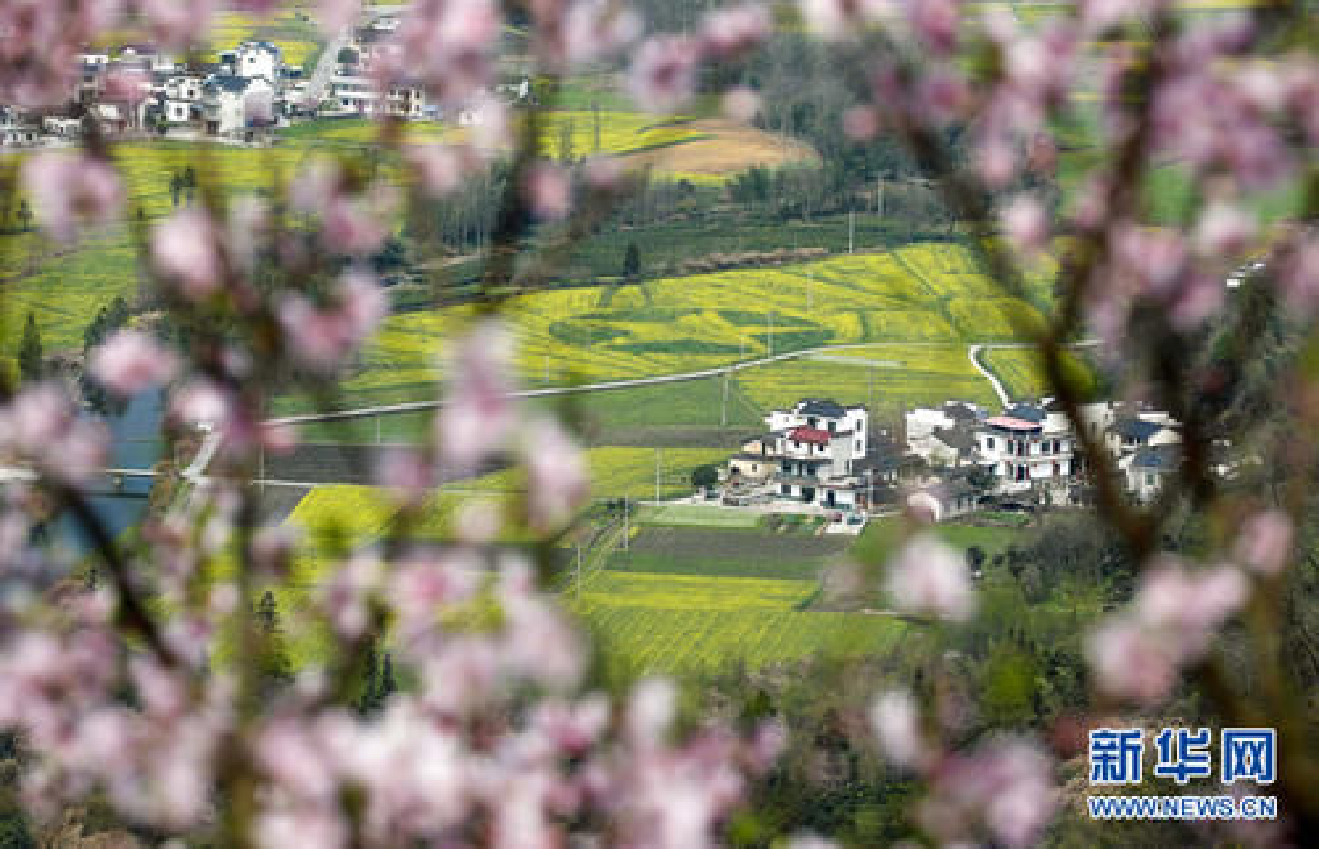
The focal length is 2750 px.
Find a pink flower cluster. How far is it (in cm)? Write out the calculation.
Position in the image: (1164, 628)
Edges: (1101, 686), (1270, 533)
Apparent size = √((1270 − 1101)² + (686 − 533)²) = 228 px
Actual size ≈ 8.9 cm
Depth = focal length × actual size ÷ apparent size = 2750 × 8.9 ÷ 228 = 107.3 cm
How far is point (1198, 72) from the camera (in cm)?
106.3
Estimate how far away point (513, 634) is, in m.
1.083
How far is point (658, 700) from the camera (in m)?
1.088
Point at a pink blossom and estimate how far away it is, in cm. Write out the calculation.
Position in the image: (552, 475)
Edges: (550, 420), (557, 528)
Apparent size = √((557 − 550)² + (528 − 420)²) = 108 px
Actual size ≈ 4.2 cm
Depth = focal length × actual size ÷ apparent size = 2750 × 4.2 ÷ 108 = 106.9 cm
